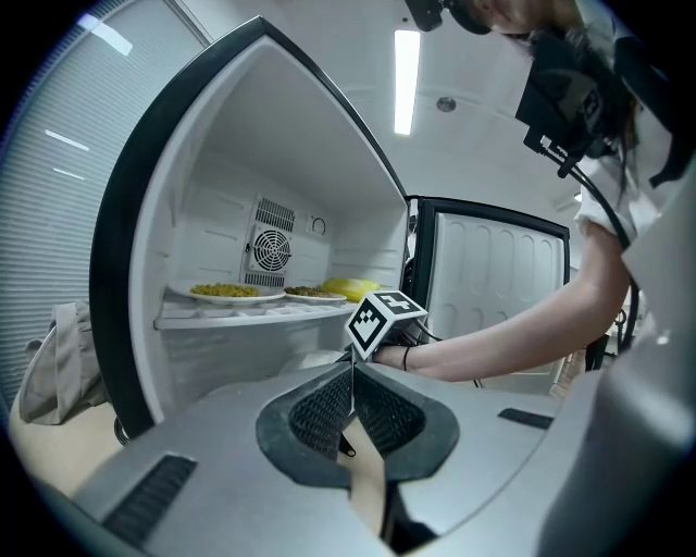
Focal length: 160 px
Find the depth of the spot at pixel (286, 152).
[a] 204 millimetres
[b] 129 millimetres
a
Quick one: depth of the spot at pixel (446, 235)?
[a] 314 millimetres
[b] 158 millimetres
a
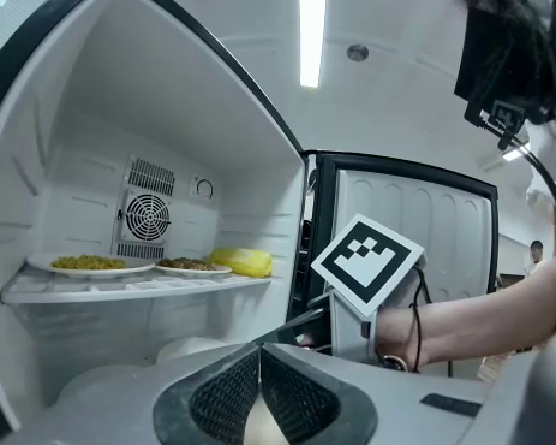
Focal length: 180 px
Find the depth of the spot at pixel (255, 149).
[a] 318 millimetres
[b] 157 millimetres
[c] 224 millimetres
a
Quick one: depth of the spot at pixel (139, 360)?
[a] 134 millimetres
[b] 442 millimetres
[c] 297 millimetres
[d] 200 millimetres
d
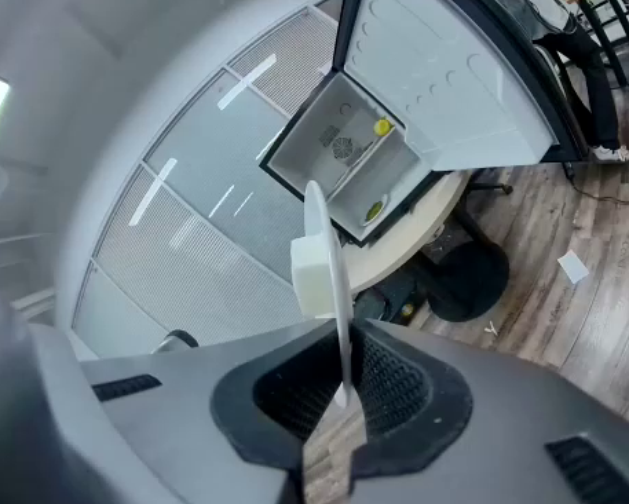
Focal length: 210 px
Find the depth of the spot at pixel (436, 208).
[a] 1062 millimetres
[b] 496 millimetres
b
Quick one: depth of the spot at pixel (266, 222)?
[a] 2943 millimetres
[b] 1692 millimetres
b
